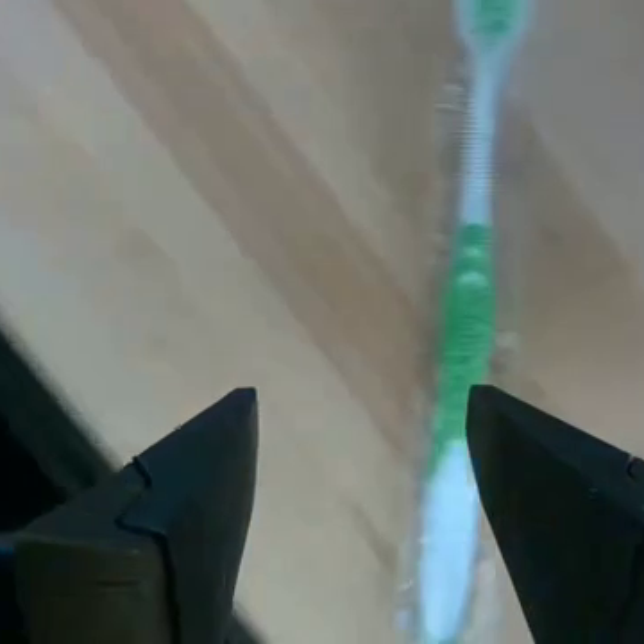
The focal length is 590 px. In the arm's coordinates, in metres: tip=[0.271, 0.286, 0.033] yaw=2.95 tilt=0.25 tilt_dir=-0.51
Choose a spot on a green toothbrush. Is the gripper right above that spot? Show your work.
Green toothbrush: pixel (464, 340)
Where the gripper would land: (400, 352)
Offset right in the image: about 0.016 m
Offset up in the image: about 0.004 m
Image right, in the arm's axes = (cos(yaw), sin(yaw)) = (cos(2.95), sin(2.95)) = (-0.982, 0.190)
Image up, in the arm's axes = (-sin(yaw), cos(yaw)) = (-0.190, -0.982)
Move = offset right * image right + offset up * image up = 0.016 * (-0.982, 0.190) + 0.004 * (-0.190, -0.982) = (-0.016, -0.001) m
Target = tip + move = (0.271, 0.286) + (-0.016, -0.001) = (0.255, 0.285) m
Distance to move = sqrt((-0.016)^2 + (-0.001)^2) = 0.016 m
Lined up (within 0.02 m)? 0.016 < 0.02, so yes
